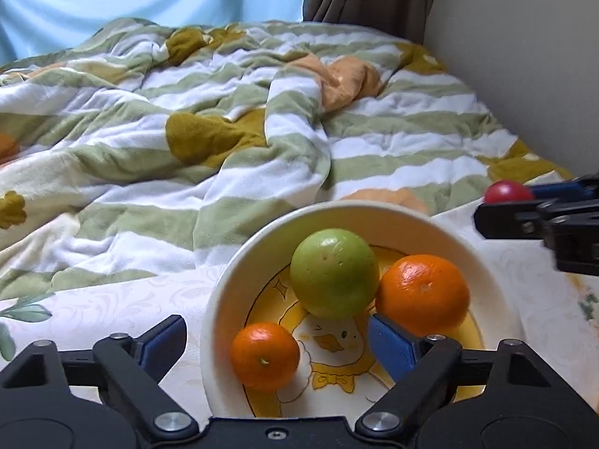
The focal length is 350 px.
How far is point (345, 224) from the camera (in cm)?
23.2
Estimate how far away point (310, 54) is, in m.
0.74
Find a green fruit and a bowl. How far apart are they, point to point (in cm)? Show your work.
Green fruit: at (333, 269), depth ≈ 18.2 cm
Bowl: at (338, 380), depth ≈ 18.9 cm
Offset in the image plane ≈ 6.5 cm
Depth offset = 18.9 - 18.2 = 0.7 cm
Straight-line distance = √(offset in the image plane² + depth offset²) = √(6.5² + 0.7²) = 6.5 cm
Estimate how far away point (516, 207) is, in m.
0.13
